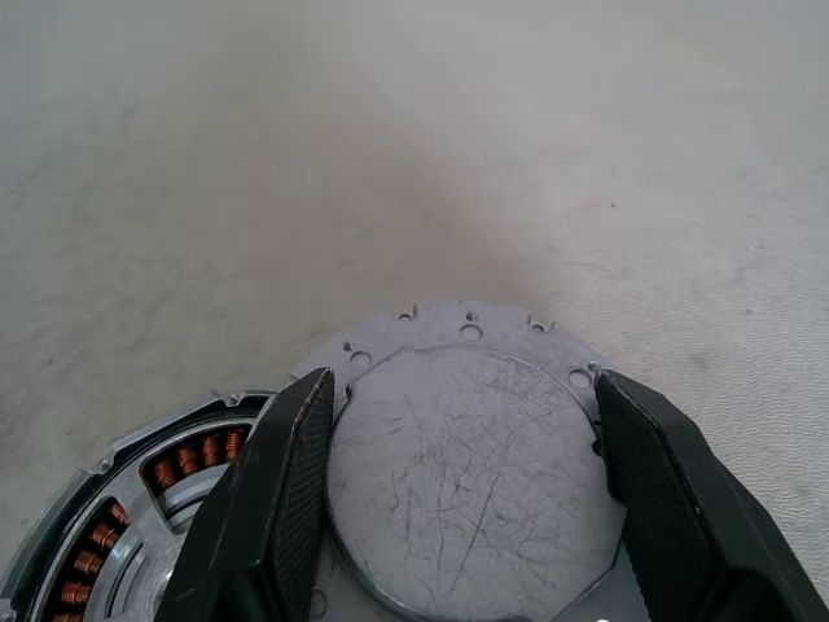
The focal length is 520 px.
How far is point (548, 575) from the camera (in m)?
0.082
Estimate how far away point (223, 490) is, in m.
0.071
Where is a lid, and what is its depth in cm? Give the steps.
Location: (461, 449)
Opposite edges: (326, 486), (598, 446)
Size in pixels = √((598 − 326)² + (486 − 446)²) = 275 px
True size ≈ 5.1 cm
Distance = focal length × true size / size in pixels = 520 × 5.1 / 275 = 9.6 cm
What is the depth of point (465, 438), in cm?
9.6
